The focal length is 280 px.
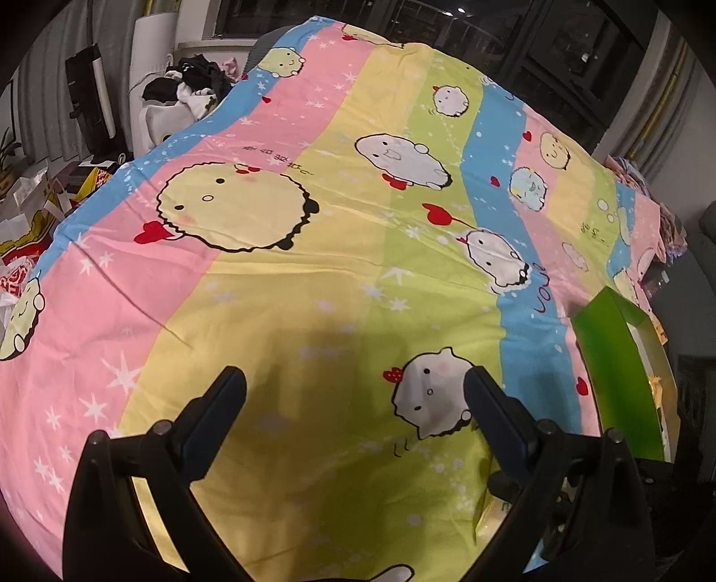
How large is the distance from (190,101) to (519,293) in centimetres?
59.9

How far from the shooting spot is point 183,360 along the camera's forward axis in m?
0.131

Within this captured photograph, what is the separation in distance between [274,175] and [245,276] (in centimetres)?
14.0

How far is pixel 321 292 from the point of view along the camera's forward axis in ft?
0.642

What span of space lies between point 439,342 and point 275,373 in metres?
0.121

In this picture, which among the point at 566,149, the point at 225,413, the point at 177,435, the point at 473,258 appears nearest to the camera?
the point at 177,435

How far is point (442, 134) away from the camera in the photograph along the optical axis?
44.2cm

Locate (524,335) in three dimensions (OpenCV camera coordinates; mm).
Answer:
(164, 42, 233)

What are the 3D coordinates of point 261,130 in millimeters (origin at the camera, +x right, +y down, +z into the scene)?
(-138, -229, 320)

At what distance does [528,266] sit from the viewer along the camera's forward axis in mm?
316

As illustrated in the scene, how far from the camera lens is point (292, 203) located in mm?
245

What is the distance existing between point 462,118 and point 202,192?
482mm

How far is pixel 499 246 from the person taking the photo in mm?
323

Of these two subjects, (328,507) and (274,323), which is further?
(274,323)

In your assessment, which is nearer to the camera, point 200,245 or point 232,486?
point 232,486

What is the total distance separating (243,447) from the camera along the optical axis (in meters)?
0.118

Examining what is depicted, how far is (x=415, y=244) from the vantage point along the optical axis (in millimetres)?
264

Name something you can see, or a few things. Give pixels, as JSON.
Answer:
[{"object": "green box", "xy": [622, 363]}]
